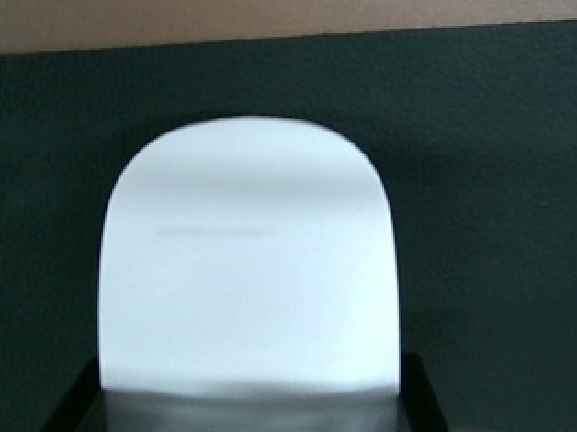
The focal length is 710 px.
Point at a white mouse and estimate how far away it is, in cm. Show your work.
Position in the image: (248, 271)
Edge pixels: (100, 334), (397, 334)
Size in the image = 397 - 100 = 297 px
Real size ≈ 5.7 cm
Distance from the camera = focal length × real size / size in the image = 710 × 5.7 / 297 = 13.6 cm
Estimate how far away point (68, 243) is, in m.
0.164
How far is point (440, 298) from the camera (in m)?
0.174
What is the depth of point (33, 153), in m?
0.159
